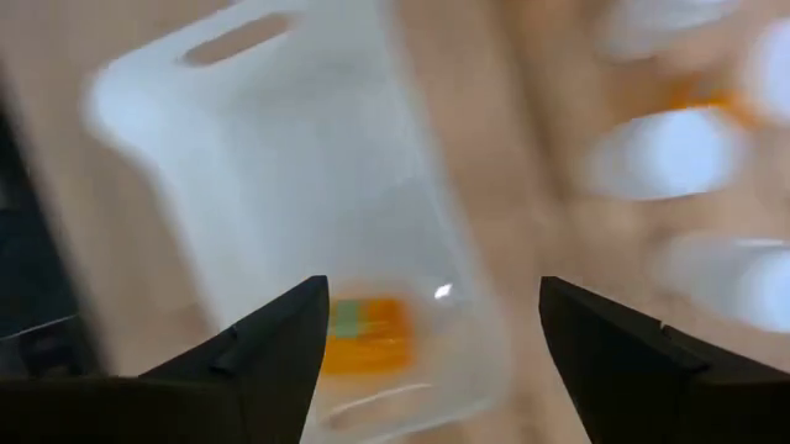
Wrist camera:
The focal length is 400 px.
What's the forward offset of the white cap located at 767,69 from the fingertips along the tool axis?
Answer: 88 millimeters
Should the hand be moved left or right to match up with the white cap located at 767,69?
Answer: right
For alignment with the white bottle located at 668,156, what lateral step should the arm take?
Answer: 116 millimeters to the right
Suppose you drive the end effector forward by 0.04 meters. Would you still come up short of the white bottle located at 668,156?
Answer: yes
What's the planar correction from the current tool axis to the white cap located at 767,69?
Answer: 147 millimeters to the right / 58 millimeters up
